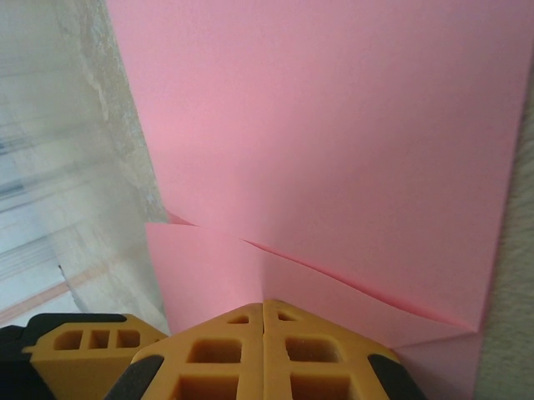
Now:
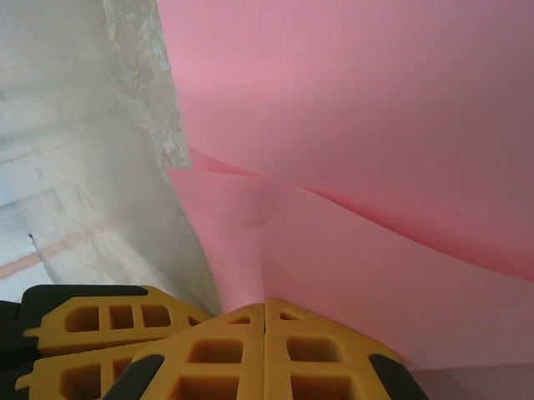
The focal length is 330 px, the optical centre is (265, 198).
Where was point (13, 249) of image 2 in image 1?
[45, 279]
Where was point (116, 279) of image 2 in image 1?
[128, 306]
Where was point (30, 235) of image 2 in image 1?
[59, 266]
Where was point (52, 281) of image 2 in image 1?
[75, 308]
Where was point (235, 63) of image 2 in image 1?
[180, 147]
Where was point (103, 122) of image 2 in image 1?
[106, 176]
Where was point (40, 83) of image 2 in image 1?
[60, 143]
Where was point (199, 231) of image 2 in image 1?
[177, 265]
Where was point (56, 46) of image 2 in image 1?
[69, 118]
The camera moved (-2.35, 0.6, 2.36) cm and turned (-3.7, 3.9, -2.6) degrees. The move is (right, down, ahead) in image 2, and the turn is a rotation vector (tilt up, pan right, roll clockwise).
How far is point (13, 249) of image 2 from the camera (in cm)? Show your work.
Match in image 1: (45, 279)
Lens distortion: small
With the camera's turn undone = (45, 279) rotated by (3.7, -3.9, 2.6) degrees = (11, 249)
Disparity in x = 11 - 13 = -2 px, too small to triangulate
Estimated depth: about 58.2 cm
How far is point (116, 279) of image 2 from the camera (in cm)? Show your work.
Match in image 1: (128, 306)
Lens distortion: small
With the camera's turn undone = (128, 306) rotated by (3.7, -3.9, 2.6) degrees = (99, 279)
Disparity in x = 99 - 116 = -17 px
Pixels from centre = 99 - 265 = -166 px
Depth = (focal length * move right - pixels from centre * move ahead) / disparity = (330 * (-2.35) - (-166) * 2.36) / (-17) = (-775.5 - (-391.76)) / (-17) = -383.74 / (-17) = 22.6 cm
